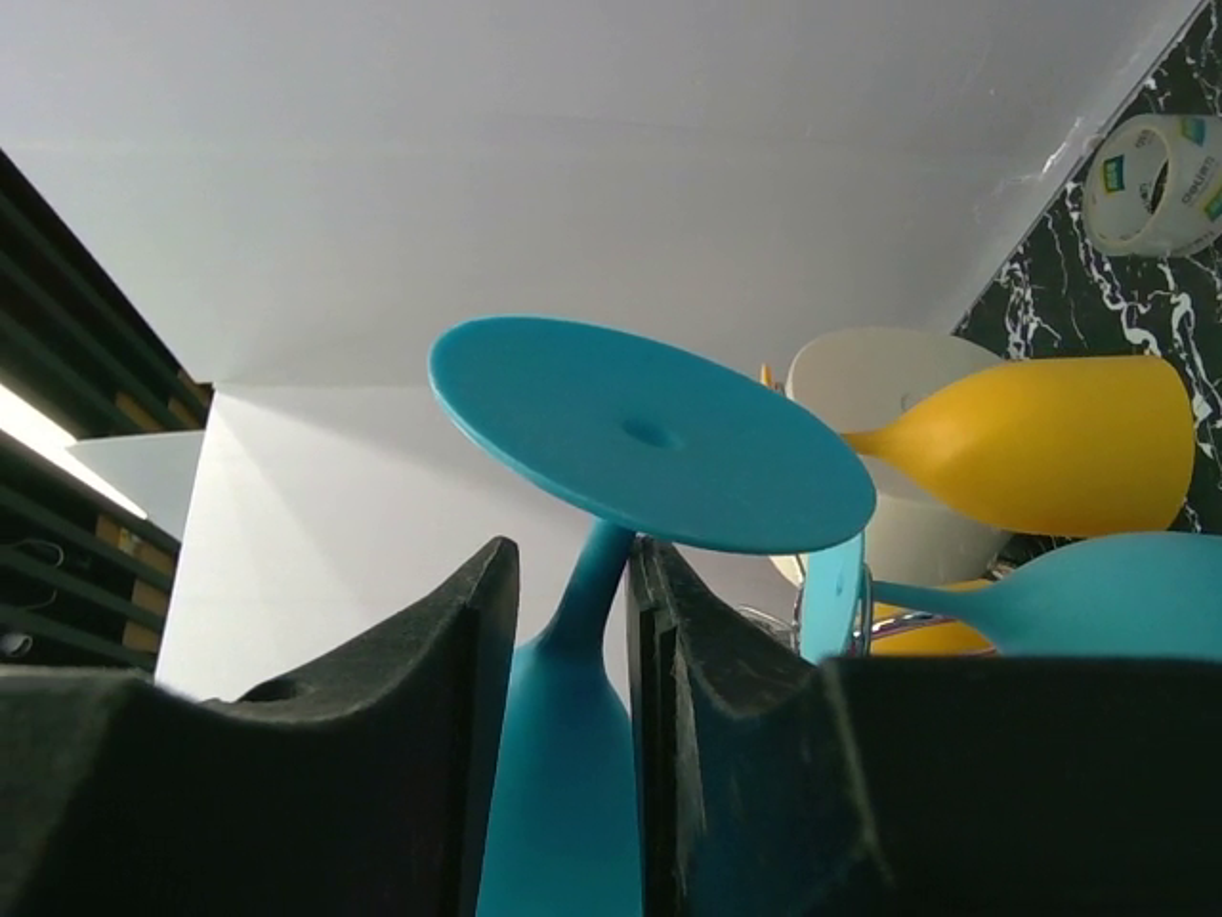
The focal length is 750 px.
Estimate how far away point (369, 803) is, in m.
0.056
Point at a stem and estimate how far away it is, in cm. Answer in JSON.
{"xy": [575, 631], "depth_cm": 14.1}
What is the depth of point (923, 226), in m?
0.765
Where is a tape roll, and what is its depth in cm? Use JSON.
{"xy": [1165, 218], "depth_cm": 49.4}
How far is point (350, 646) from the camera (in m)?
0.086
